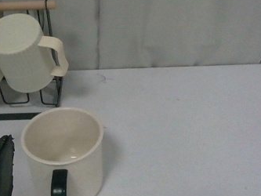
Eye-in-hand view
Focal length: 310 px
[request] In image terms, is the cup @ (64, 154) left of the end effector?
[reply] Yes
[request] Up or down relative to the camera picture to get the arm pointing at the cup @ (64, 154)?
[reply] Down
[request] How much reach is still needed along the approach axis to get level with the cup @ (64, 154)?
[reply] 9.0in
